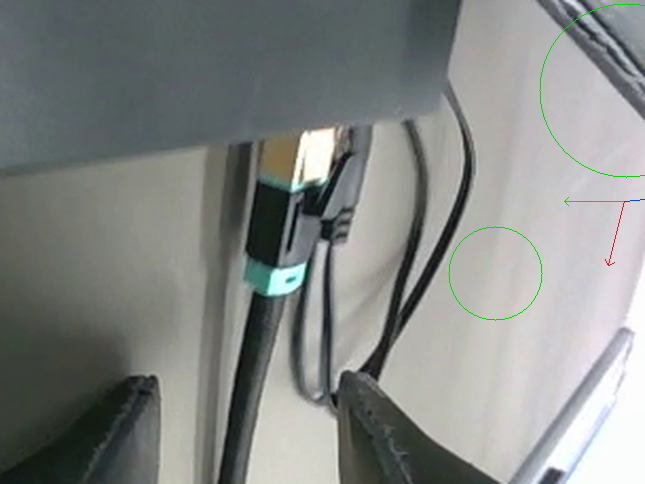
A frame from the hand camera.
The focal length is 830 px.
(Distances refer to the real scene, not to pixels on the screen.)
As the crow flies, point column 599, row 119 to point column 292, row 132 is 303mm.
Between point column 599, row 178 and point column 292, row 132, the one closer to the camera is point column 292, row 132.
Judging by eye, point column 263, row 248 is 154mm from the camera.
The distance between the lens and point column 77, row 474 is 93mm.
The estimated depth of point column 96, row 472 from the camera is 94mm.
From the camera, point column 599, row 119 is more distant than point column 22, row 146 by 316mm.
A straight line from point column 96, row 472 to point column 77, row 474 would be 2mm long.
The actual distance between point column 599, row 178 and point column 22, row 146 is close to 396mm.
